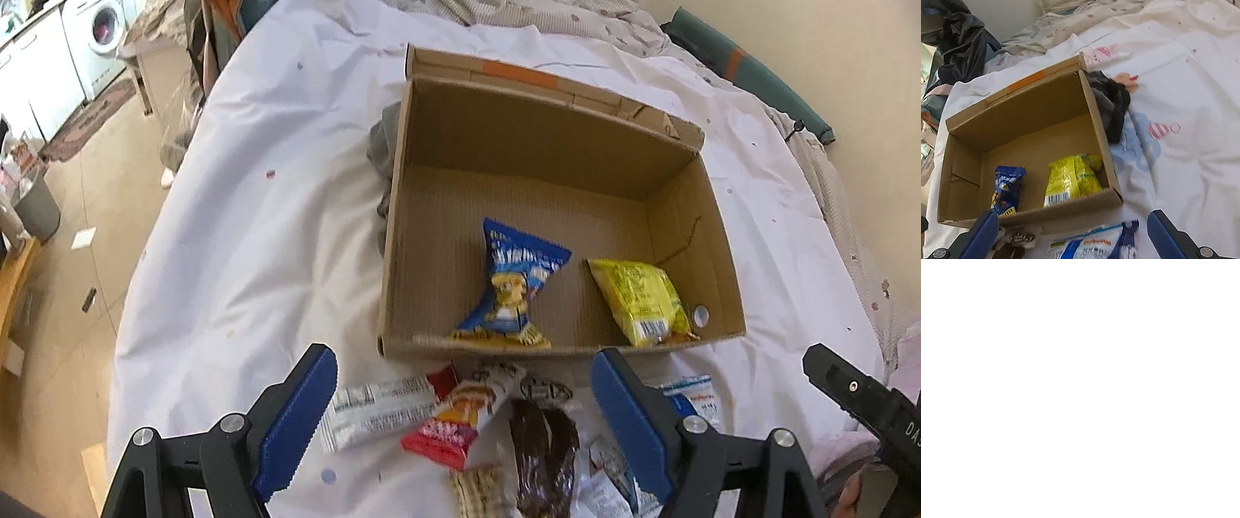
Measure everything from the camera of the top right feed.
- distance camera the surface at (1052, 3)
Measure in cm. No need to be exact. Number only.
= 128
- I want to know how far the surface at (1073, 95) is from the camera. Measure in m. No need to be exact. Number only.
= 0.32
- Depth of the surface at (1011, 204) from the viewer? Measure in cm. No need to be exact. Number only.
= 29
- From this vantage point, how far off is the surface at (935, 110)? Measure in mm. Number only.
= 541
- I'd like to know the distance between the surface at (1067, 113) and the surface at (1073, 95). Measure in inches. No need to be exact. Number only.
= 2
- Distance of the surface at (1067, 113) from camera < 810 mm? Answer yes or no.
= yes
